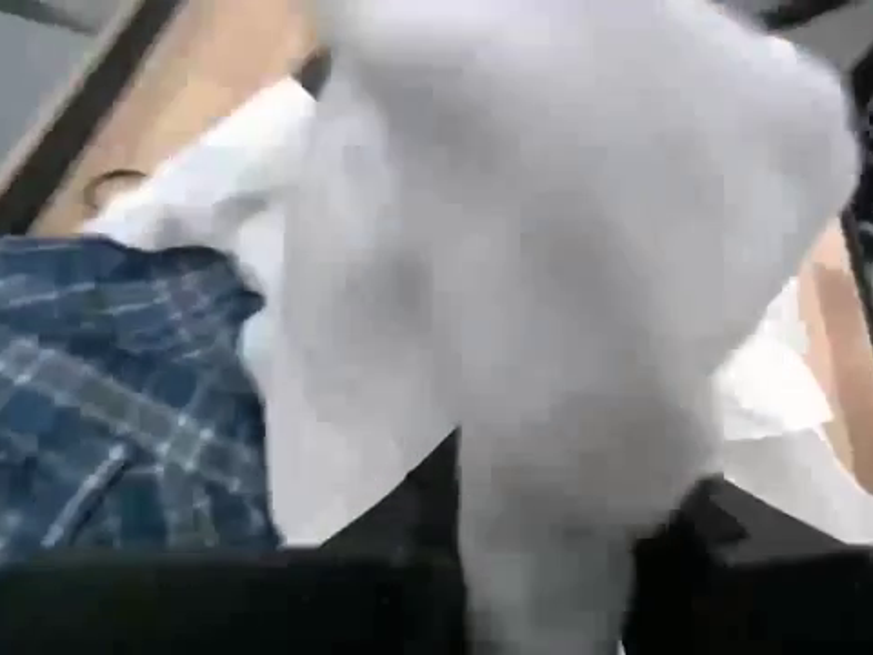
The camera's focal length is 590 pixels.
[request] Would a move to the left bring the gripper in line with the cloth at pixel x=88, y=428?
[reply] Yes
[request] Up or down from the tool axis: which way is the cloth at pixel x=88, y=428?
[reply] Down.
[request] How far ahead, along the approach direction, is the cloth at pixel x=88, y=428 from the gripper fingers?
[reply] Approximately 18.0 cm.
